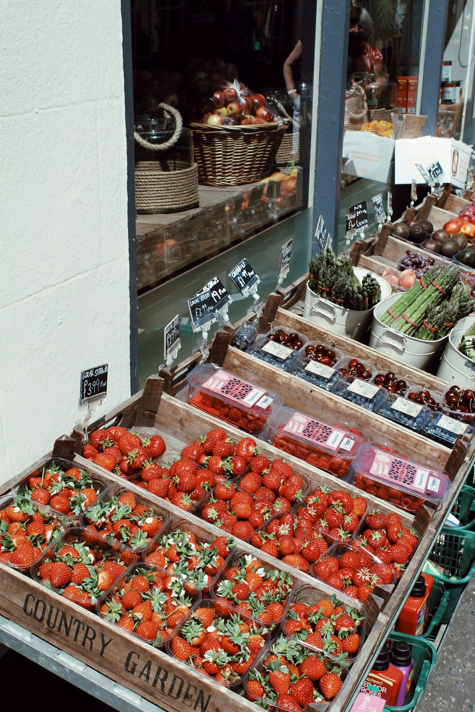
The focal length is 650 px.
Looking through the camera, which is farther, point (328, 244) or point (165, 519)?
point (328, 244)

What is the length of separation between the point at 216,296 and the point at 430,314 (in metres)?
1.16

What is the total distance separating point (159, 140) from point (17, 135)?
120cm

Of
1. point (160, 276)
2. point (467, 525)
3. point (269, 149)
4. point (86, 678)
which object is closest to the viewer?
point (86, 678)

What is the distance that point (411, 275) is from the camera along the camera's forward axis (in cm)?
393

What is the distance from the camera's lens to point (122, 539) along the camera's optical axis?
2.05m

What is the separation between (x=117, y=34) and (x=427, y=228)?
2799mm

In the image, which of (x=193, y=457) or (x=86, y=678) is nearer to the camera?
(x=86, y=678)

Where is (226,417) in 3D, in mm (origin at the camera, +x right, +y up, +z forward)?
(-46, -258, 2719)

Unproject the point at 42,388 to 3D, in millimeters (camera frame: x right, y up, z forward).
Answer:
(-770, -130, 2578)

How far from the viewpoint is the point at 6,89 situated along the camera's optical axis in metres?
2.09

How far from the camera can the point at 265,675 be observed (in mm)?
1748

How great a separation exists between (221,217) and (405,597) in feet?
8.09

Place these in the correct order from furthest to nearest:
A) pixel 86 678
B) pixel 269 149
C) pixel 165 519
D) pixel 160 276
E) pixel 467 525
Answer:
1. pixel 269 149
2. pixel 160 276
3. pixel 467 525
4. pixel 165 519
5. pixel 86 678

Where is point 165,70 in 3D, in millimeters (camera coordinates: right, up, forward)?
(-390, 1549, 3547)

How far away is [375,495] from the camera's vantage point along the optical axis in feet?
8.11

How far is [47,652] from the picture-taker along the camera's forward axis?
183 cm

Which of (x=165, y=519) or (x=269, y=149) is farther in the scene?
(x=269, y=149)

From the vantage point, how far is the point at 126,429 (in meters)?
2.49

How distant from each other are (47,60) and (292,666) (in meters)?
2.06

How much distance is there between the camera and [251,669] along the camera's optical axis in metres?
1.72

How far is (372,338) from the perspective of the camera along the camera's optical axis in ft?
11.2

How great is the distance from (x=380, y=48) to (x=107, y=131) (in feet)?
12.3
